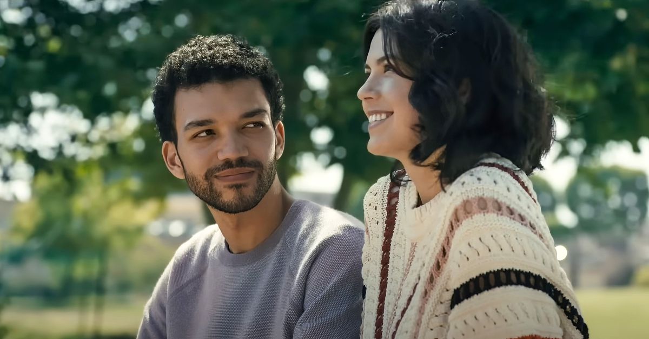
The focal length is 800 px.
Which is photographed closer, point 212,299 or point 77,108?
point 212,299

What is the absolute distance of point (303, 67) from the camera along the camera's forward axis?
7.17 meters

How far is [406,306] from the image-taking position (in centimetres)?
242

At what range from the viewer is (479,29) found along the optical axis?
2.28 m

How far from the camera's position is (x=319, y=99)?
9.19m

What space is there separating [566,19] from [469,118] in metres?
4.06

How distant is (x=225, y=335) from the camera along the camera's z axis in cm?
299

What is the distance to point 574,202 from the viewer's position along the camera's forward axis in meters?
38.5

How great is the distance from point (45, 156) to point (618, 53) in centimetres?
588

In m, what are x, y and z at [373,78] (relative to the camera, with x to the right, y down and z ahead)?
(0.15, -0.28, 2.44)

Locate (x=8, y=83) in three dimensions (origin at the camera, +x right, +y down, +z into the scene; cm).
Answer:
(-273, -74, 689)

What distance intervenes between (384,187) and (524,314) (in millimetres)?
965

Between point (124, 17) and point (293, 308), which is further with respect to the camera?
point (124, 17)

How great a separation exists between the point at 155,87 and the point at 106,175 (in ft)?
30.3

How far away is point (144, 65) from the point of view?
6809 mm

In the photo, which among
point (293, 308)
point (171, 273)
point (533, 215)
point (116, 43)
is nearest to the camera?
point (533, 215)

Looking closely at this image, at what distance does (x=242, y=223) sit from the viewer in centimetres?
304

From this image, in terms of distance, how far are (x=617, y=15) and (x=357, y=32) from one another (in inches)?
79.2

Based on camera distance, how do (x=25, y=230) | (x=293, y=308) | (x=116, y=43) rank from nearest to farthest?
1. (x=293, y=308)
2. (x=116, y=43)
3. (x=25, y=230)

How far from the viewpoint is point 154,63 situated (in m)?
6.77

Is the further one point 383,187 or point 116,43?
point 116,43

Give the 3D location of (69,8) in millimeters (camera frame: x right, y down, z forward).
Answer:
(-2336, -1469, 7316)

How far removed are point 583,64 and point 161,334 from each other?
4.14 m
